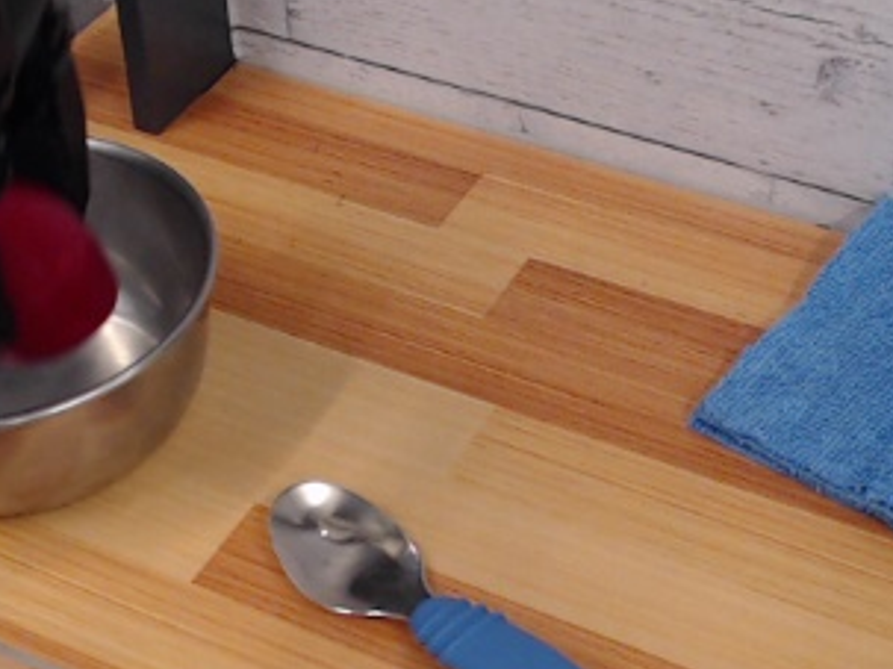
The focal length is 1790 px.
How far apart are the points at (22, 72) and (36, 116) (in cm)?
1.3
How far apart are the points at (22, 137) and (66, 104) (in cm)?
1.9
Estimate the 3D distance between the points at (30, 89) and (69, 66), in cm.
1.1
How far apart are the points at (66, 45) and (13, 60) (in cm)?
2.7
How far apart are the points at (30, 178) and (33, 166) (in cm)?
0.5
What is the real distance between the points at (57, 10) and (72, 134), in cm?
3.1
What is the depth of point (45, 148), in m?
0.46
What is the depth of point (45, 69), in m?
0.44
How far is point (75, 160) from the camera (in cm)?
46.4
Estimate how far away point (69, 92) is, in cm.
44.7
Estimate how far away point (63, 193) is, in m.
0.47
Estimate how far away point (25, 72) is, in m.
0.44
